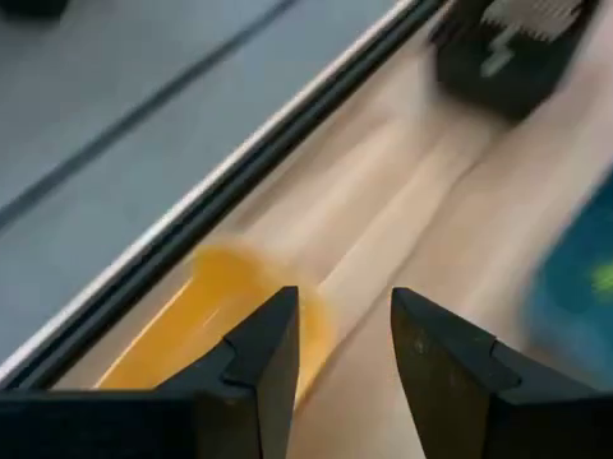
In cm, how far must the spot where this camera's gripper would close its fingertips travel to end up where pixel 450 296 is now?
20.0

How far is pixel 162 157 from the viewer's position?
1.465 m

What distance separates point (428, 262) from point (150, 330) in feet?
0.639

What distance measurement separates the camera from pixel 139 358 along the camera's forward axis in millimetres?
256

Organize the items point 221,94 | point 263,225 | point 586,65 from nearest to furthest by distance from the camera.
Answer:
1. point 263,225
2. point 586,65
3. point 221,94

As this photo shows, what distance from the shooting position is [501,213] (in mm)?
314

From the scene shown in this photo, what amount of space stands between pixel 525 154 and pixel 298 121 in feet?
0.624

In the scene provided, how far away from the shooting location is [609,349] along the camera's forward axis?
10.11 inches

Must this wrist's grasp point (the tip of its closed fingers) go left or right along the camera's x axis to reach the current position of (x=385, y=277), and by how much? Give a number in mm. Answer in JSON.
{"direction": "right", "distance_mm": 46}

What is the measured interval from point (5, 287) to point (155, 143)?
0.662 metres

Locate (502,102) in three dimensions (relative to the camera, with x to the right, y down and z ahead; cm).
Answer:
(16.2, -10.5, 34.1)

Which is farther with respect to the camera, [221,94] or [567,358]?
[221,94]

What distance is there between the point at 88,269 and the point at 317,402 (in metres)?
1.216

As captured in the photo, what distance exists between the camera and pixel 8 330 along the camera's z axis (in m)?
1.193

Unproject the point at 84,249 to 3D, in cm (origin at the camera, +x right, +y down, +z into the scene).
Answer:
(-70.2, 6.3, 130.7)

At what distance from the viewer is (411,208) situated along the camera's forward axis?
322mm

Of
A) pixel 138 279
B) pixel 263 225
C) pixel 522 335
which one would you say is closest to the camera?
pixel 522 335

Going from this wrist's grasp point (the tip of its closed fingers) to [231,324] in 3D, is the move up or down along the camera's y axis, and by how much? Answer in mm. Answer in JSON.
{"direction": "down", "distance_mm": 45}

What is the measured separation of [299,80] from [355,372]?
1.489 meters

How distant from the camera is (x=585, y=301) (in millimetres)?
273

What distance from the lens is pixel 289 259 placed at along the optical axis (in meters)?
0.310

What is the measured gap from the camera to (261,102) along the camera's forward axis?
5.116ft

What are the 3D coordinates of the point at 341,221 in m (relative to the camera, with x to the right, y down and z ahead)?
(0.027, -0.006, 0.322)

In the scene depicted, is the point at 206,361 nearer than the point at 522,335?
Yes

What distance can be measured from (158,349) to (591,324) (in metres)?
0.281

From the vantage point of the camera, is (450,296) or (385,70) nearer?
(450,296)

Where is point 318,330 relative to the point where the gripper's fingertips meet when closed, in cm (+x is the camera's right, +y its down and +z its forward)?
(-0.3, 4.4, 15.1)
